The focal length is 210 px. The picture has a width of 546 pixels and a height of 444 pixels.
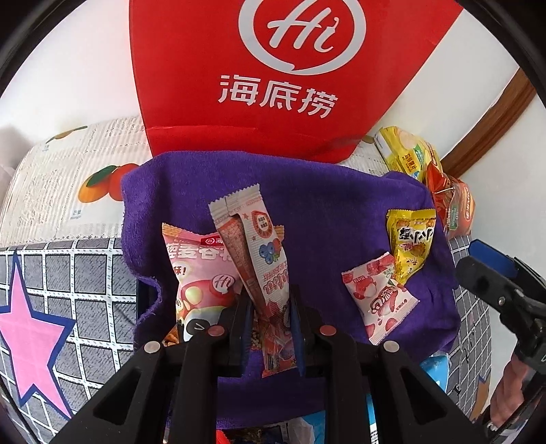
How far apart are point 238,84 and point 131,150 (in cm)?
15.1

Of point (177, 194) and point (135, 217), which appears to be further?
point (177, 194)

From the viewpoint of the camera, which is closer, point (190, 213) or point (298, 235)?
point (190, 213)

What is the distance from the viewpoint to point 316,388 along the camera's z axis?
0.440ft

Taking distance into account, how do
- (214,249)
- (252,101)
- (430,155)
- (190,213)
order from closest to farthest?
(214,249) < (252,101) < (190,213) < (430,155)

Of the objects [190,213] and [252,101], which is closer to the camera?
[252,101]

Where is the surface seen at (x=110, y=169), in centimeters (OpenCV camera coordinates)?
(-17.4, -7.4, 17.3)

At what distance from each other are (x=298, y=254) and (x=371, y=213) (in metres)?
0.110

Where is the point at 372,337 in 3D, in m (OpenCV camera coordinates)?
(0.097, 0.094, 0.163)

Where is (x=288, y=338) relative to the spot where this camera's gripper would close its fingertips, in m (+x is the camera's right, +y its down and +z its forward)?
(0.011, 0.022, -0.023)

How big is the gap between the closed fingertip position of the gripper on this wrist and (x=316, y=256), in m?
0.073

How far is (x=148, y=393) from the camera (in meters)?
0.042

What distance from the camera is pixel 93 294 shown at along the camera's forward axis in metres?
0.123

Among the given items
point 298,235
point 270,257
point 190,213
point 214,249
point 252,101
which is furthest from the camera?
point 298,235

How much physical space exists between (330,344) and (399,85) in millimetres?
203

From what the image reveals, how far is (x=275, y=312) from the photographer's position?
0.101 m

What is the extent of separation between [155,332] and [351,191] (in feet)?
0.712

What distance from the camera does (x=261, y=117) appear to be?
0.157 metres

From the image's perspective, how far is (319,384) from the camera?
0.452 ft

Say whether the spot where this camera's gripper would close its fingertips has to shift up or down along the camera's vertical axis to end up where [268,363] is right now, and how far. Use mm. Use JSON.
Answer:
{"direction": "down", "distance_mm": 40}

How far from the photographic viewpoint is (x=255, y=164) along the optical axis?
0.173 metres

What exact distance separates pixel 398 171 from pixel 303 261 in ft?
0.689

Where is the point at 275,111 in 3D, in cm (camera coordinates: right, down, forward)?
(0.6, -10.4, 15.2)

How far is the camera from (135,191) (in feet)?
0.447

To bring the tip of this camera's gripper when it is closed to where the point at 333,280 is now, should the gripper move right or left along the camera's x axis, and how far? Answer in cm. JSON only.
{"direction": "right", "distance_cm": 5.9}

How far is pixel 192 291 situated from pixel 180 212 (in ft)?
0.274

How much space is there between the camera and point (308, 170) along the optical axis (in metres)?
0.187
